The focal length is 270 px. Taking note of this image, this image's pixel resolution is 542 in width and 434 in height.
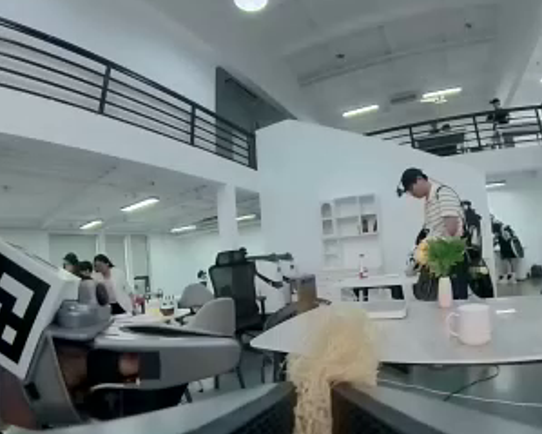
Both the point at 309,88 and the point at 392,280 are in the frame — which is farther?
the point at 309,88

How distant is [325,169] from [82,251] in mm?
5327

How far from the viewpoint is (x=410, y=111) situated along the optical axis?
5.756 m

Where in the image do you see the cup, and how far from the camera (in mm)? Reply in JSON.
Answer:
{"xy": [472, 322], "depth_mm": 522}

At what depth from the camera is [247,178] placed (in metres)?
4.999

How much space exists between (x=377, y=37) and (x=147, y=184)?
5333 millimetres

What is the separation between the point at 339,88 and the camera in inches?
258.02

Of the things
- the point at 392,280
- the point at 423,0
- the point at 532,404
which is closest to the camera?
the point at 532,404

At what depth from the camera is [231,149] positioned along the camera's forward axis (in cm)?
493.3

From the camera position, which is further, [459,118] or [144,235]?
[144,235]

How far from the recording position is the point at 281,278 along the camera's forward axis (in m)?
3.945

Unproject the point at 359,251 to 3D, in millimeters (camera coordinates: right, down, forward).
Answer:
(1351, 521, 4004)

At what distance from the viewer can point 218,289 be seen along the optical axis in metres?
2.861

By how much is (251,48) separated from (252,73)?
2.257 feet

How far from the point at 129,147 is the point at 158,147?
0.427 m

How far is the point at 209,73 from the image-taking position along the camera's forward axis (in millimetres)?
4981

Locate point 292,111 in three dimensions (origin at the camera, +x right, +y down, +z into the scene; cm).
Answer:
(47.6, -255.2, 648.5)

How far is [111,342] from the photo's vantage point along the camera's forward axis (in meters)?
0.143
